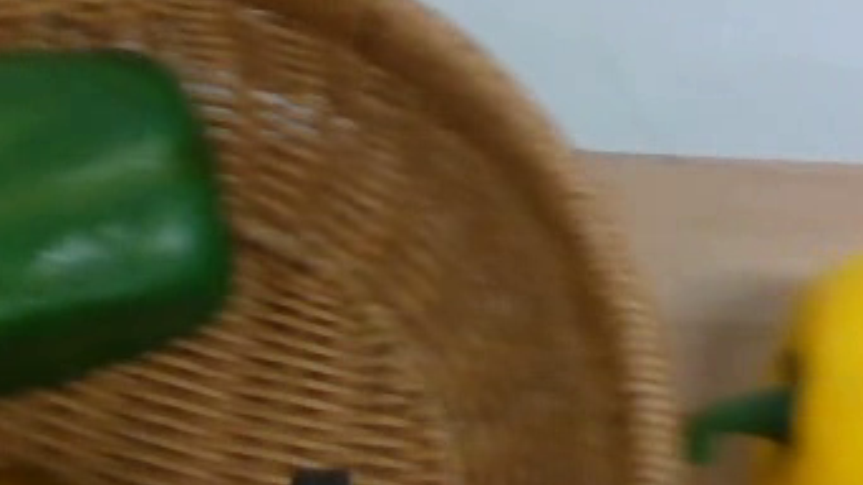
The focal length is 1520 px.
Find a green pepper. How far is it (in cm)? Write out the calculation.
Position in the image: (34, 185)
Edges: (9, 54), (64, 380)
Apparent size = sqrt((64 - 9)^2 + (380 - 54)^2) = 331 px
Actual size ≈ 7.6 cm
Depth = focal length * actual size / apparent size = 1520 * 7.6 / 331 = 34.9 cm
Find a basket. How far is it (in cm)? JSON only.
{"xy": [437, 329], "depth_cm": 36.6}
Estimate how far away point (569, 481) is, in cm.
32.7
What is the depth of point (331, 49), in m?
0.35
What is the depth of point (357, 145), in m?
0.37
